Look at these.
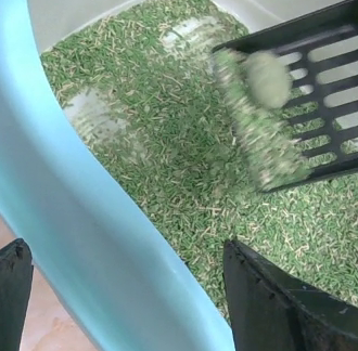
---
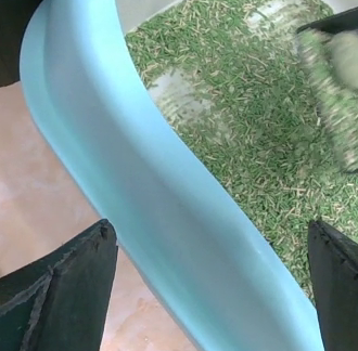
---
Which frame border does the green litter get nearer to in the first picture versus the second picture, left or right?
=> left
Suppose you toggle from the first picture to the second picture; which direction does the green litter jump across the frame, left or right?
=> right
